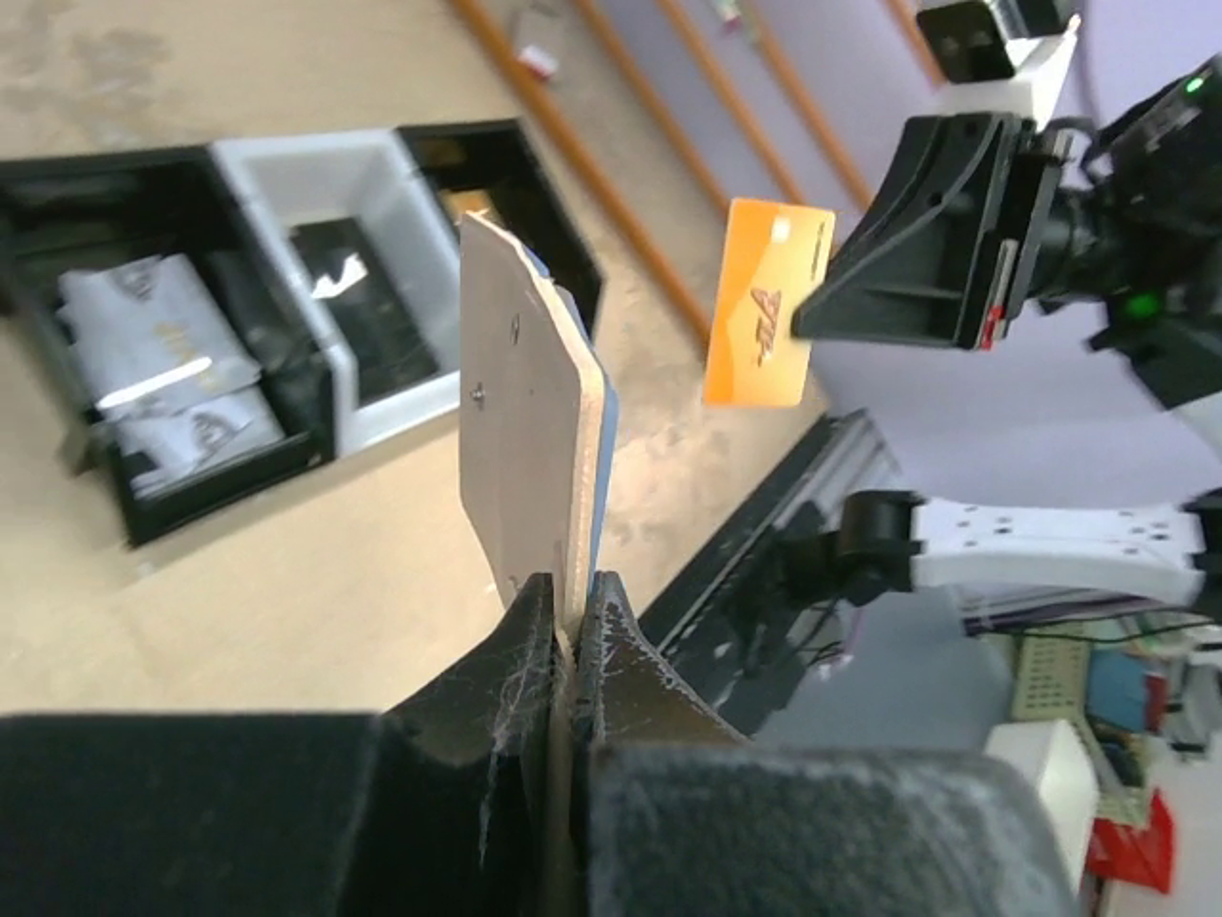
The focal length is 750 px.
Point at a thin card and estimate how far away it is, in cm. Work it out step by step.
Location: (778, 243)
Edges: (753, 405), (784, 205)
Span in the image = sqrt((784 - 753)**2 + (405 - 205)**2) = 202 px
True span ~ 8.4 cm
Distance = focal length * true span / span in the image = 750 * 8.4 / 202 = 31.2 cm
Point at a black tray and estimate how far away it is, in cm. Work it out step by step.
Location: (83, 211)
Edges: (82, 157), (236, 499)
Span in the image = sqrt((236 - 82)**2 + (499 - 157)**2) = 375 px
True span ~ 18.1 cm
Distance = focal length * true span / span in the image = 750 * 18.1 / 375 = 36.2 cm
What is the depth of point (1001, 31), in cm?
30.5
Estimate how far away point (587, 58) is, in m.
0.779
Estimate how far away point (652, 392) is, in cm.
69.6
